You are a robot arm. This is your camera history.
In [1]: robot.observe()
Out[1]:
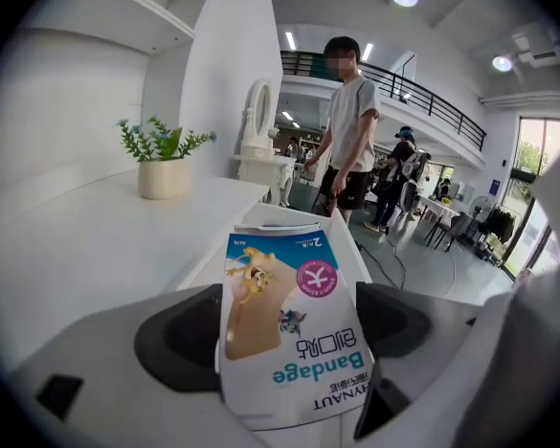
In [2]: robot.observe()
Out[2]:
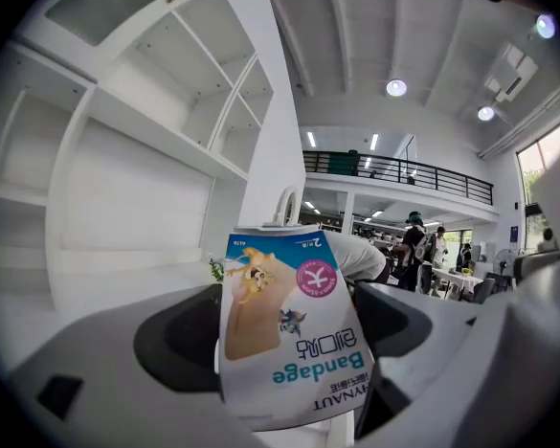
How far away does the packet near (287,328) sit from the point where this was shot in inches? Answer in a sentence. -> Judging by eye, the packet near (287,328) is 3.0 inches from the camera.
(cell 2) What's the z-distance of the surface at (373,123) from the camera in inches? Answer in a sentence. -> In camera coordinates, the surface at (373,123) has a depth of 145.6 inches.
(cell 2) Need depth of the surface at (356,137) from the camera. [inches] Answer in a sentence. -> Seen from the camera, the surface at (356,137) lies at a depth of 190.2 inches.
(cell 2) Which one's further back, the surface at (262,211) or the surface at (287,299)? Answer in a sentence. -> Depth comparison of the surface at (262,211) and the surface at (287,299): the farther is the surface at (262,211).
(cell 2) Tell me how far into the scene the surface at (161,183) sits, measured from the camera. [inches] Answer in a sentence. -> From where the picture was taken, the surface at (161,183) is about 21.2 inches away.
